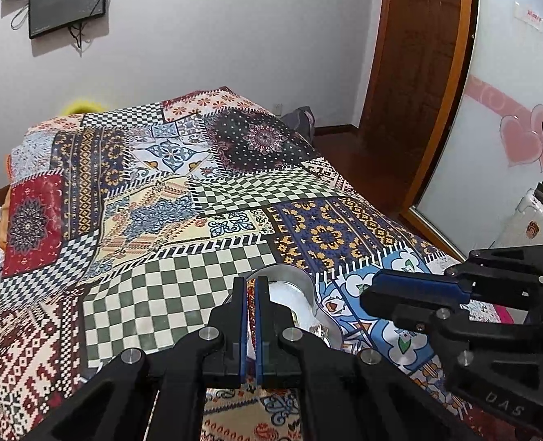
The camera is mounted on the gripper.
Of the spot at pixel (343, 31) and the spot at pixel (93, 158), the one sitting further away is the spot at pixel (343, 31).
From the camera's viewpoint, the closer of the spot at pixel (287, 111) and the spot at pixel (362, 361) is the spot at pixel (362, 361).
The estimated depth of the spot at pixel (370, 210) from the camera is 361 mm.
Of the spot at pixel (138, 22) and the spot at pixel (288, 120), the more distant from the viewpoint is the spot at pixel (288, 120).
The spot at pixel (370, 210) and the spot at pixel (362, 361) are 324 mm apart.
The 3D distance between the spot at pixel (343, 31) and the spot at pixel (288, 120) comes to 893 mm.
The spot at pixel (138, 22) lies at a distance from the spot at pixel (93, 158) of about 955 mm.
